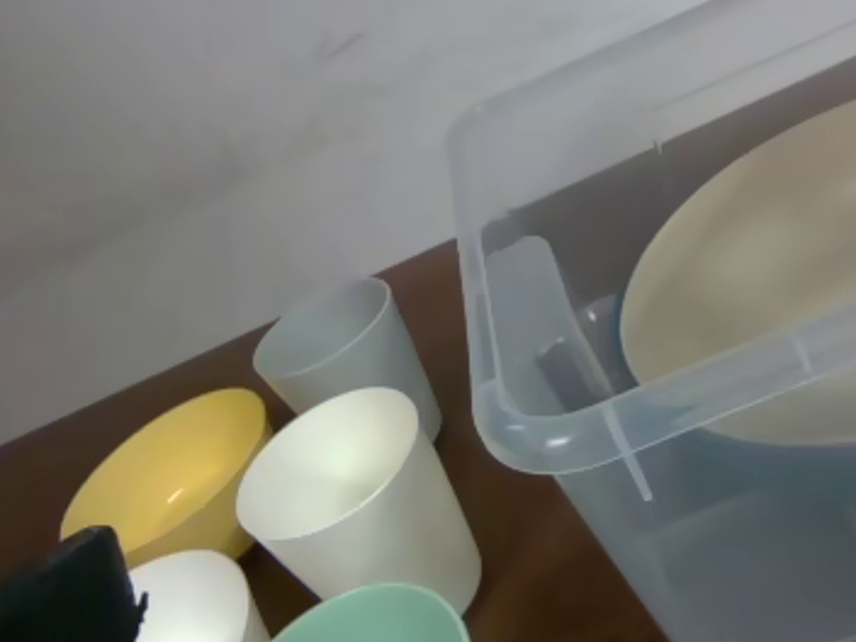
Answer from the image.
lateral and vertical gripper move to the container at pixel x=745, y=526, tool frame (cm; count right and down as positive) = 5.7, 6.9
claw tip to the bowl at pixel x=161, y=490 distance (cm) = 42.0
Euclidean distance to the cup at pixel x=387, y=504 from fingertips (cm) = 18.3
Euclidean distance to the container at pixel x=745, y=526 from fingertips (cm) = 12.1
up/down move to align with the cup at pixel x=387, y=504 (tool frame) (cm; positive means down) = 11.2
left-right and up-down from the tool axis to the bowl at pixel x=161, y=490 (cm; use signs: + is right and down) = -20.6, 23.2
